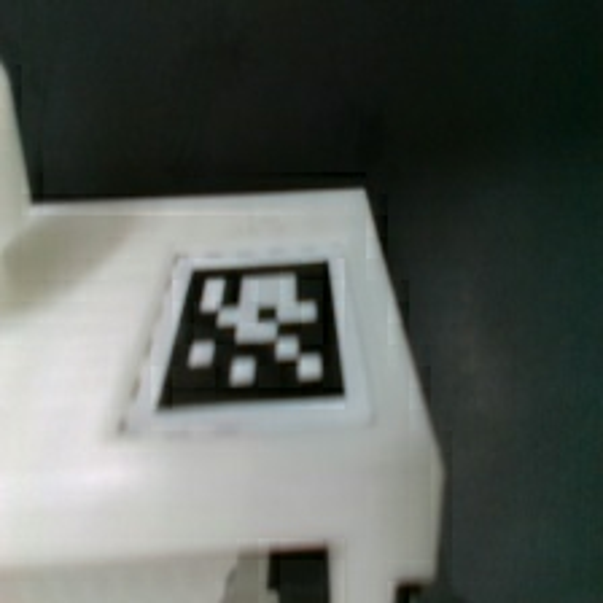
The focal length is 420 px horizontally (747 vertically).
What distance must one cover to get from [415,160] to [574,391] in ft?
0.174

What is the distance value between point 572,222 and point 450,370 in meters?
0.031

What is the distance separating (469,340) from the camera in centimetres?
9.7

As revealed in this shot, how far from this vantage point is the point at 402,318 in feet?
0.312

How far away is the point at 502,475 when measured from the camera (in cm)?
10.7

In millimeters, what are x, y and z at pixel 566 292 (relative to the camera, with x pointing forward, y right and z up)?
(96, 59, 1)

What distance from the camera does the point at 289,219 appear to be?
0.280ft

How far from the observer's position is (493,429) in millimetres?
104

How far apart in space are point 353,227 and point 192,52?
3.6cm

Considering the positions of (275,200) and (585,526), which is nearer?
(275,200)

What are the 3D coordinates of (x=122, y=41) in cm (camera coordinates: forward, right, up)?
(7.8, -3.4, 2.6)

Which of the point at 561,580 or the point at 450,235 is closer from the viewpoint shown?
the point at 450,235

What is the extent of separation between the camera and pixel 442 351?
9.8 cm

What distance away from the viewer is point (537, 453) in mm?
106

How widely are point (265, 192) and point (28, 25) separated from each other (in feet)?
0.150

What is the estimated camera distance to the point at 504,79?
8.4 centimetres

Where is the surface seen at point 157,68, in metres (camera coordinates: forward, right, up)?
(0.080, -0.028, 0.024)

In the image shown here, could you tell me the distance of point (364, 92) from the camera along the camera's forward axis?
3.26 inches

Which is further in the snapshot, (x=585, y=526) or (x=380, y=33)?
(x=585, y=526)

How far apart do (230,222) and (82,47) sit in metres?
0.032
